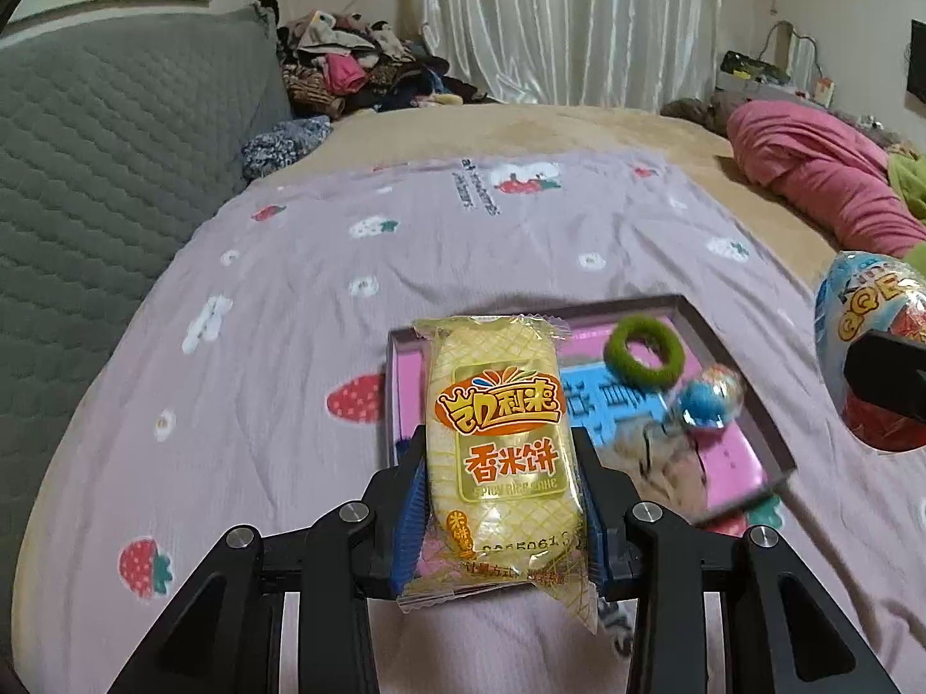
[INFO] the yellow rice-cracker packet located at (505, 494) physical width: 4 cm.
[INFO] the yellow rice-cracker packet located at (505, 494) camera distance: 9 cm.
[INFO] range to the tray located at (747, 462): 28 cm.
